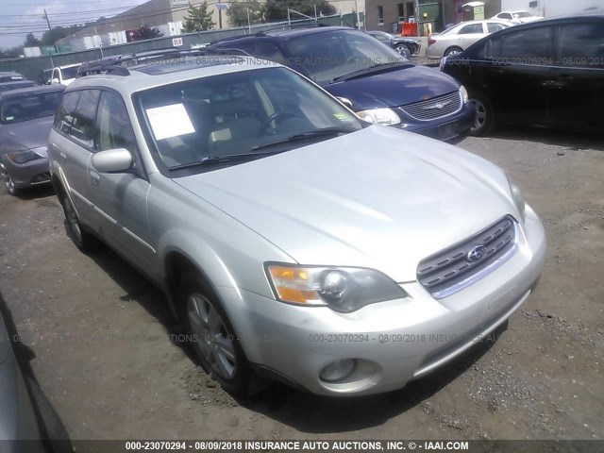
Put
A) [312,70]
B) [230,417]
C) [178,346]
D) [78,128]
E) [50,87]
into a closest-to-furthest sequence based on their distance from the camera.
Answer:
[230,417] → [178,346] → [78,128] → [312,70] → [50,87]

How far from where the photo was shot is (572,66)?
6387mm

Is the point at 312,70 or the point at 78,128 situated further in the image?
the point at 312,70

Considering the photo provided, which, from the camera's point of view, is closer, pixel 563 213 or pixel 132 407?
pixel 132 407

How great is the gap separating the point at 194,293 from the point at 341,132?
1570 mm

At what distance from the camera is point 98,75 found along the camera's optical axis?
4363mm

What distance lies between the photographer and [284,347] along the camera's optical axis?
235cm

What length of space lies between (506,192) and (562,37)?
4620 mm

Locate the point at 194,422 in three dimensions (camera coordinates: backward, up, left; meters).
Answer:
(-2.85, -1.05, 0.57)

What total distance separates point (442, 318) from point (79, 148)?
132 inches

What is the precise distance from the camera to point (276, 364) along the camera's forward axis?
2.44 metres

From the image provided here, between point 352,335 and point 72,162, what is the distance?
3.26 metres

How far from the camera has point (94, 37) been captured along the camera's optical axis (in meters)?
69.8

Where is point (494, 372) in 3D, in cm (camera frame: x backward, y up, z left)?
(-294, -80, -106)

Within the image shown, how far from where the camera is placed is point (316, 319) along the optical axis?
89.4 inches

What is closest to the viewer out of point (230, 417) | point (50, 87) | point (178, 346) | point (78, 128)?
point (230, 417)

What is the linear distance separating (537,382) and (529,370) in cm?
10

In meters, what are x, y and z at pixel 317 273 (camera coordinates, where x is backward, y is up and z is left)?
(-2.34, -0.20, -0.07)

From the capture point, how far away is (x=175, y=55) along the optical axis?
4.64 meters

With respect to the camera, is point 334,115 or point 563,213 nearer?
point 334,115

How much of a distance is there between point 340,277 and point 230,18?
67349 millimetres

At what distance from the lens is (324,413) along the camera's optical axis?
9.14 ft

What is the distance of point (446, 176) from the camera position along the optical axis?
3.04 m
